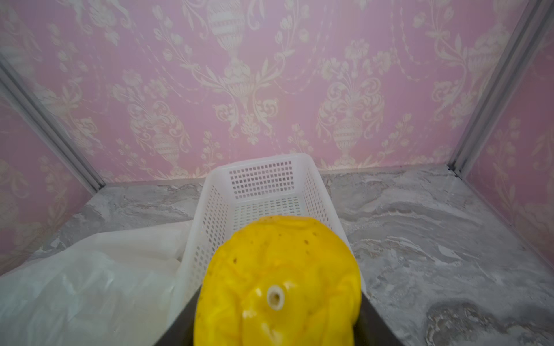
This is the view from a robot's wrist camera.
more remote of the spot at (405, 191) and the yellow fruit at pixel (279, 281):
the spot at (405, 191)
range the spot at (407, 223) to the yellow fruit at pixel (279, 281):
0.48 meters
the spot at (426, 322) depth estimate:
0.30 meters
